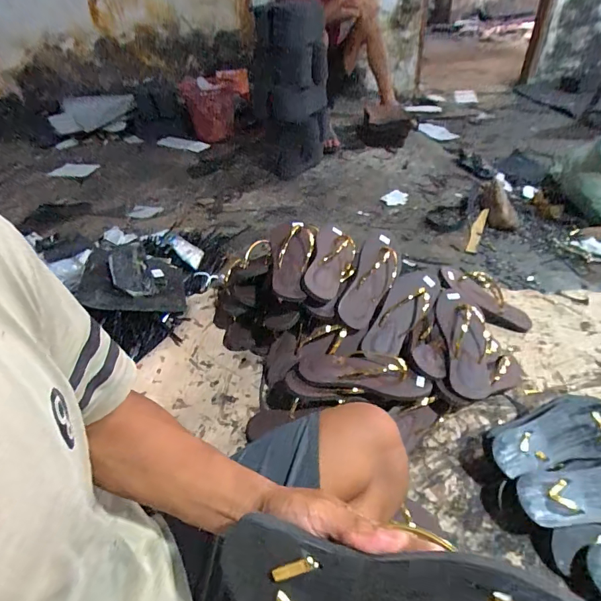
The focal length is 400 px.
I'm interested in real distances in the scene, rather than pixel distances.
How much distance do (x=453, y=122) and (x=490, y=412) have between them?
196.3 cm

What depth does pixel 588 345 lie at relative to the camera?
2.786 feet

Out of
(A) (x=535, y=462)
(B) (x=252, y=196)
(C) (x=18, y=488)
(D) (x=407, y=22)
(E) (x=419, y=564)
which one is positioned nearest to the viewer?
(C) (x=18, y=488)

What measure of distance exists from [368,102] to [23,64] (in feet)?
5.978

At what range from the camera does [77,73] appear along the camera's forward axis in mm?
2156

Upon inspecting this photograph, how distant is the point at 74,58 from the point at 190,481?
257.2 centimetres

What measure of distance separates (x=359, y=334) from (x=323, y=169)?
109.8 centimetres

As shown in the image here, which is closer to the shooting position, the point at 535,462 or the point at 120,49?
the point at 535,462

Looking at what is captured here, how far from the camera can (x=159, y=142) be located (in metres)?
2.015

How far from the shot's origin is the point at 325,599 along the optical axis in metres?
0.269

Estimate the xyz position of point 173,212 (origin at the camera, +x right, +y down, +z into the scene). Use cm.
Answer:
(-44.3, -30.5, 139.3)

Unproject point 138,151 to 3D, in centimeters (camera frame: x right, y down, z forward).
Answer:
(-79.7, -72.9, 196.5)

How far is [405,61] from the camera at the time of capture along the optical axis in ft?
7.345

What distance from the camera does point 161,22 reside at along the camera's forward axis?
7.284 ft

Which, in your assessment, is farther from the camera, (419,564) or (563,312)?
(563,312)

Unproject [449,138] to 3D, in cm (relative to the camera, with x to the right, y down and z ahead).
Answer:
(74.9, -81.2, 200.9)

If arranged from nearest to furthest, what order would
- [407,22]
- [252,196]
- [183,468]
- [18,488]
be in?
[18,488]
[183,468]
[252,196]
[407,22]

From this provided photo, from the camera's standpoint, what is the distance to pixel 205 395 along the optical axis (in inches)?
31.28

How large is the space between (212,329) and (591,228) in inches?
44.45

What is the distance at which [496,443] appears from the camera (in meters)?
0.618

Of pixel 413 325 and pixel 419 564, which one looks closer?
pixel 419 564

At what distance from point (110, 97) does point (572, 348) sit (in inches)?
94.02

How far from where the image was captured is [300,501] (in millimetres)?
302
